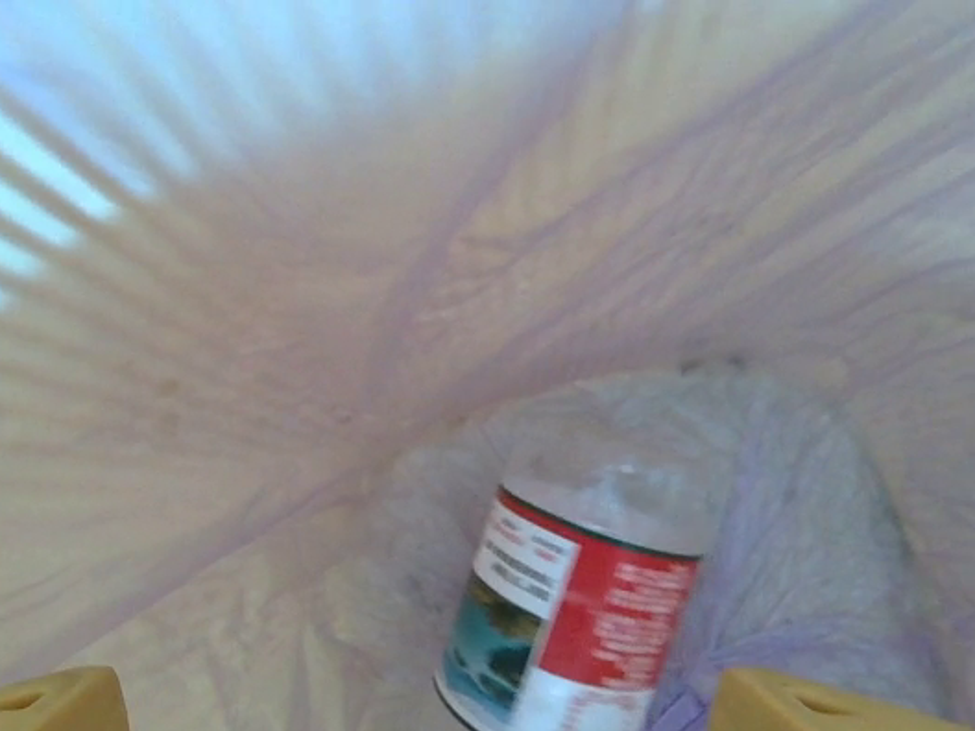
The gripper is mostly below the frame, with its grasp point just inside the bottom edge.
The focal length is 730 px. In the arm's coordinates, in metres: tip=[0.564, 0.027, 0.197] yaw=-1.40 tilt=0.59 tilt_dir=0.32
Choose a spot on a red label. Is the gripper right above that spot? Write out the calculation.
Red label: at (613, 626)
Spot straight below the gripper: (459, 602)
Error right in the picture ≈ 0.041 m
Error up in the picture ≈ -0.005 m
Picture right, in the arm's axes = (cos(yaw), sin(yaw)) = (cos(-1.40), sin(-1.40)) = (0.170, -0.985)
Picture up, in the arm's axes = (-sin(yaw), cos(yaw)) = (0.985, 0.170)
Move = error right × picture right + error up × picture up = 0.041 × (0.170, -0.985) + (-0.005) × (0.985, 0.170) = (0.002, -0.041) m
Target = tip + move = (0.564, 0.027) + (0.002, -0.041) = (0.566, -0.014) m
Distance to move = √(0.002² + (-0.041)²) = 0.041 m
Lined up (within 0.02 m)? 0.041 ≥ 0.02, so no
